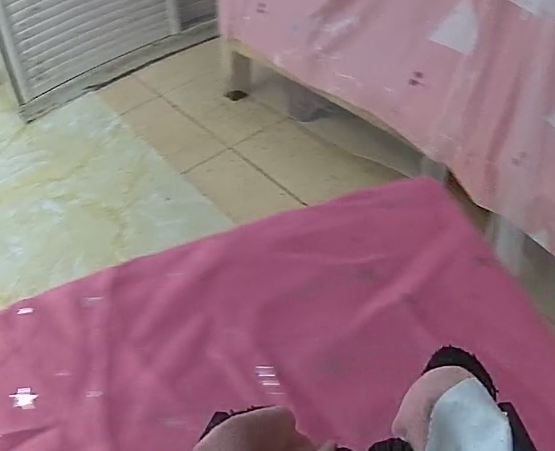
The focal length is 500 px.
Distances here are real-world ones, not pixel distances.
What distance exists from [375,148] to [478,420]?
57.22 inches

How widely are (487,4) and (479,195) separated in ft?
1.474

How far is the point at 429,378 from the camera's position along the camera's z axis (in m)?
0.106

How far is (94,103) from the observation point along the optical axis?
192.8 centimetres

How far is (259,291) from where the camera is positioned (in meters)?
0.286

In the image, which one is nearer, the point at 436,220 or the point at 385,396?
the point at 385,396

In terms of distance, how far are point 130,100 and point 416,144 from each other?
1231mm

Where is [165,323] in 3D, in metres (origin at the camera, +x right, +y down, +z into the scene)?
(-0.066, 0.054, 0.275)

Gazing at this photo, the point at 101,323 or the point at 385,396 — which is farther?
the point at 101,323

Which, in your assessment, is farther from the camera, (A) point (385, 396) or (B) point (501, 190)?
(B) point (501, 190)

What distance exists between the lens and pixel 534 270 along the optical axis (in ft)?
3.647

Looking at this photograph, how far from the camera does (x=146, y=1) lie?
195.1 cm

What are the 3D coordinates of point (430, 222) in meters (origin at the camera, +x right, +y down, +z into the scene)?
(0.101, -0.003, 0.318)

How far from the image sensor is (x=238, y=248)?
0.307 meters

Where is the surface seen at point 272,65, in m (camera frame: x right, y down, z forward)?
(-0.028, -0.517, 1.537)

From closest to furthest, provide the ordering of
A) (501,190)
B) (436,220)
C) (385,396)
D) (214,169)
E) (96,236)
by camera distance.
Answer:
(385,396) → (436,220) → (501,190) → (96,236) → (214,169)

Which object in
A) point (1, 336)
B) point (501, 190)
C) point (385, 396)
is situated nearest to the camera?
point (385, 396)

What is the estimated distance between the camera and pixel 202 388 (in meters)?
0.247

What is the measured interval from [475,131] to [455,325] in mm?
901

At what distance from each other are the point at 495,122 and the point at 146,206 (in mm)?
1007

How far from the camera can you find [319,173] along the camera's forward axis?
4.991 feet

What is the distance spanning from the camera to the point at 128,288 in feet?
0.959

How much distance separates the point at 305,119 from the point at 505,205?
862mm
